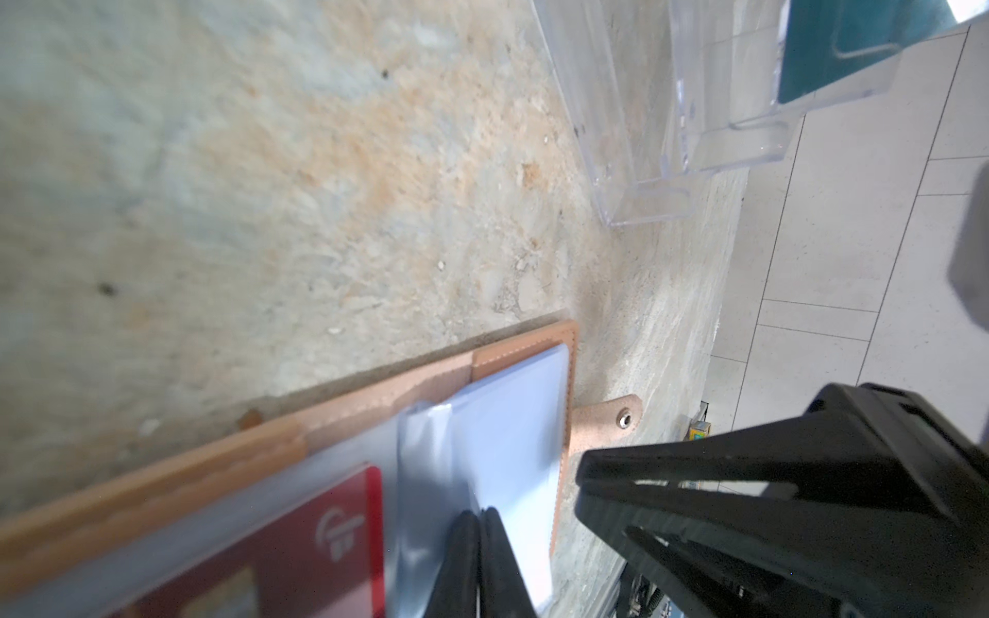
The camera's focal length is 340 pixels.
**Question:** What distance separates the red credit card located at x=327, y=548 from the camera?
1: 6 cm 2: 3 cm
**Answer:** 1

**Question:** State the lateral offset of the red credit card located at x=327, y=548 with respect to the gripper tips.
1: 3 cm to the left 2: 3 cm to the right
**Answer:** 1

